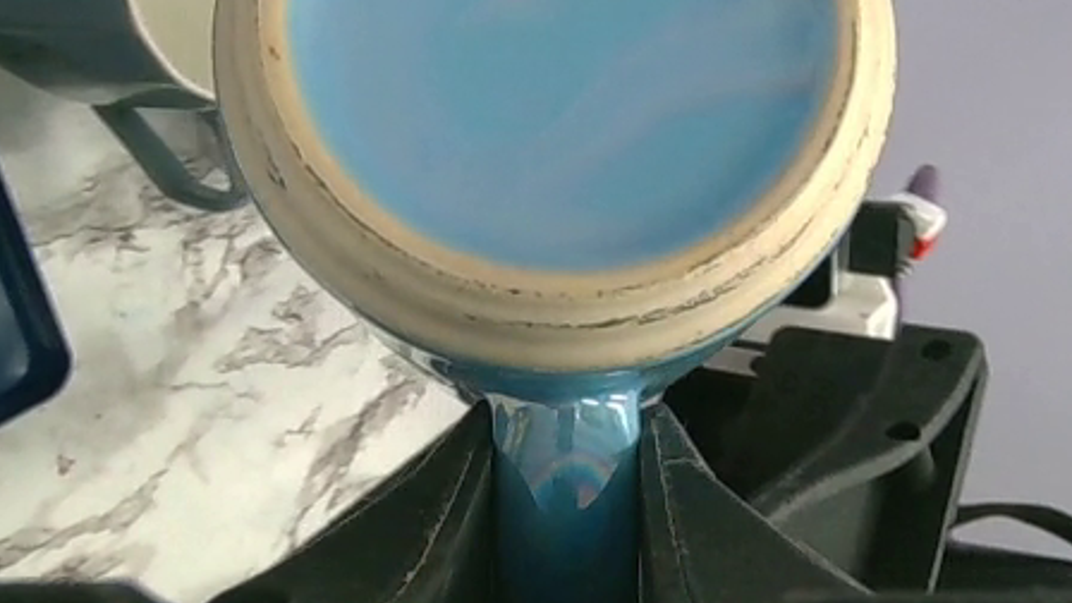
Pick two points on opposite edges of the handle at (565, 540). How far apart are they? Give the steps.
Real span ≈ 1.3 cm
Edges: (499, 543), (638, 537)
Span in pixels = sqrt((638 - 499)^2 + (543 - 537)^2) = 139 px
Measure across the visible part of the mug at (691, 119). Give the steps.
Real span ≈ 6.2 cm
Edges: (348, 303), (890, 13)
Span in pixels = sqrt((890 - 348)^2 + (303 - 13)^2) = 615 px
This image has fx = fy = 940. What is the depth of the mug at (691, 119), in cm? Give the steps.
Distance = focal length * real span / span in pixels = 940 * 6.2 / 615 = 9.5 cm
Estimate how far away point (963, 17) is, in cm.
59.7
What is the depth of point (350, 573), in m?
0.080
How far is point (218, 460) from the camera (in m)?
0.446
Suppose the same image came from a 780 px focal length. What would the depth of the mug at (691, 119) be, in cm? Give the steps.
Distance = focal length * real span / span in pixels = 780 * 6.2 / 615 = 7.9 cm
